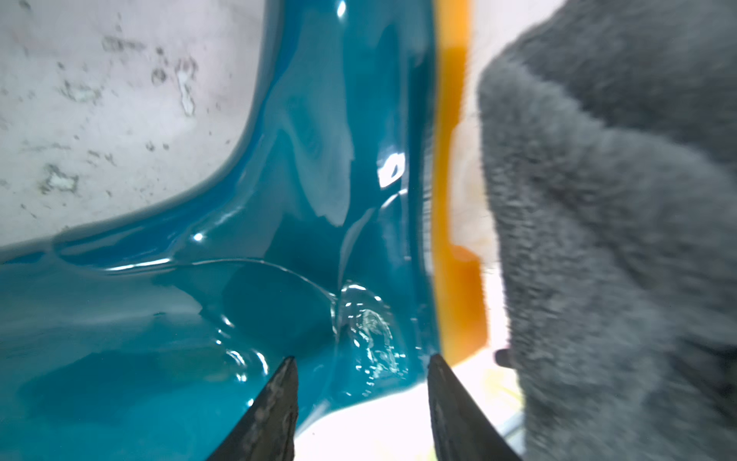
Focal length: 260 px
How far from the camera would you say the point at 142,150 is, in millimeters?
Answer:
About 128 mm.
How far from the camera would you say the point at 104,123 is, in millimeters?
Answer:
About 122 mm.
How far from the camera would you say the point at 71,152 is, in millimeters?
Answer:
About 120 mm.
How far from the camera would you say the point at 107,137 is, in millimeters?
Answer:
About 123 mm.
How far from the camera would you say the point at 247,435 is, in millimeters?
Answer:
About 63 mm.
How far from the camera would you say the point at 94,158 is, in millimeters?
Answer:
About 122 mm.
